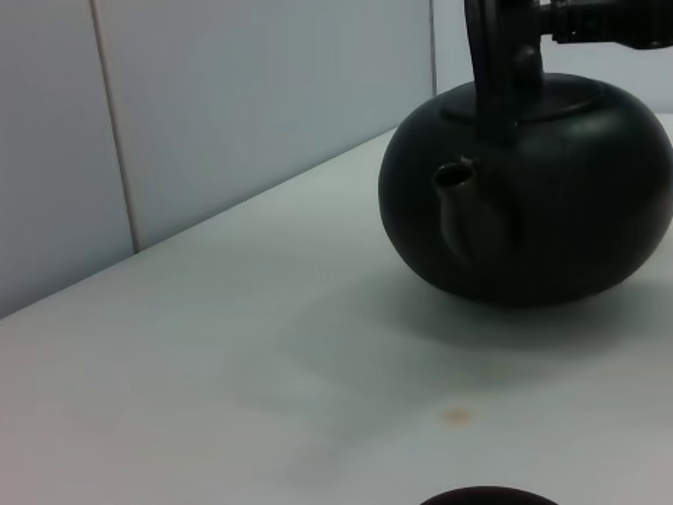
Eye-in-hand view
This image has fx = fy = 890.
The difference in camera distance, pixel <349, 50> minus pixel <502, 161>, is three hundred fifty-six millimetres.
The difference in camera distance, pixel <219, 21> minus pixel <586, 314>, is one hundred seventy-five millimetres.
The difference in camera distance, pixel <48, 224> minus pixel <86, 402>, is one hundred twenty-three millimetres.
Relative to the camera, pixel <149, 81> sits at a depth of five hundred forty-seven millimetres.
The actual distance between pixel <502, 161> and pixel <149, 81> is close to two hundred seventy-two millimetres.
The actual distance between pixel <349, 50> and pixel <219, 21> is close to one hundred fifty-two millimetres.
